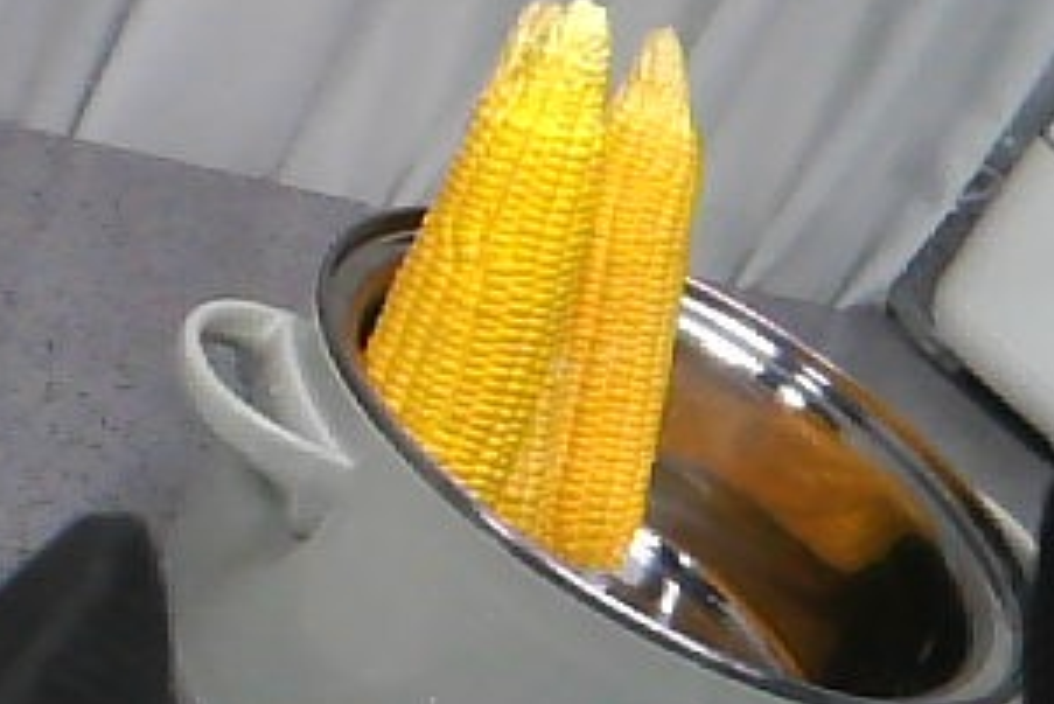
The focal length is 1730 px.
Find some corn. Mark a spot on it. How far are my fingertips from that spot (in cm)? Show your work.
Where the fingertips would meet: at (593, 613), depth ≈ 12.0 cm
Corn: at (474, 316), depth ≈ 46.8 cm
Forward = object depth − fingertip depth = 46.8 − 12.0 = 34.8 cm
Right of the fingertips ≈ -3.1 cm
Down from the fingertips ≈ 0.7 cm
Straight-line distance = √(forward² + right² + down²) = √(34.8² + (-3.1)² + 0.7²) = 34.9 cm
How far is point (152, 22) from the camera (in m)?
0.819
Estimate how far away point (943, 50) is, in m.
1.067
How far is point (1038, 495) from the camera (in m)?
1.010
